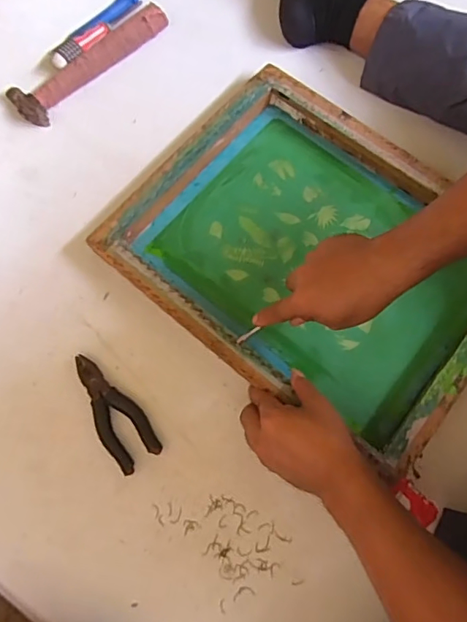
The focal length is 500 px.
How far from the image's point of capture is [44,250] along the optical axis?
2.126ft

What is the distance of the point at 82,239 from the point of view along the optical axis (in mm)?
645

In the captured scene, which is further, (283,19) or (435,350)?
(283,19)

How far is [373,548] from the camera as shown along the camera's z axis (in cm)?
40.5

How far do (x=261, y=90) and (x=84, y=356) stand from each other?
42.0 centimetres

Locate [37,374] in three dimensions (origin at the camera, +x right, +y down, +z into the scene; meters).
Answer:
(-0.227, 0.073, 0.602)

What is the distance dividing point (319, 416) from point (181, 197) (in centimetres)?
33.9

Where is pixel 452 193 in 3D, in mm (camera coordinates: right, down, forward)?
(185, -99, 401)

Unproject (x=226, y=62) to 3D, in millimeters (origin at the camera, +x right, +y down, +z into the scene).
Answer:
(-10, -375, 721)

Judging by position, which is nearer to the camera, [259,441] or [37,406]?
[259,441]

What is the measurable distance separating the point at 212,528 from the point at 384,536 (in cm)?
20.7

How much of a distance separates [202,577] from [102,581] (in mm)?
103

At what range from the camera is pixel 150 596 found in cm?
53.4

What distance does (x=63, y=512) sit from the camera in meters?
0.56

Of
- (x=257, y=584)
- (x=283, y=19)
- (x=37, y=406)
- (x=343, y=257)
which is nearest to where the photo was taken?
(x=343, y=257)

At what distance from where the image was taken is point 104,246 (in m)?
0.61

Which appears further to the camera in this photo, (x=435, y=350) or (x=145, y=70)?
(x=145, y=70)

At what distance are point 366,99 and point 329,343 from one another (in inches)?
14.39

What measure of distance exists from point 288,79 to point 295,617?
63.9cm

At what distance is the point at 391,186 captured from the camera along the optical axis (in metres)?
0.63

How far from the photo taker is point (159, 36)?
0.72m

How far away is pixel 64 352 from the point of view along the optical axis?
1.996ft

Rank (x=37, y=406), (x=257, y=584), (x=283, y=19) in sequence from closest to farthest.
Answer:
(x=257, y=584), (x=37, y=406), (x=283, y=19)
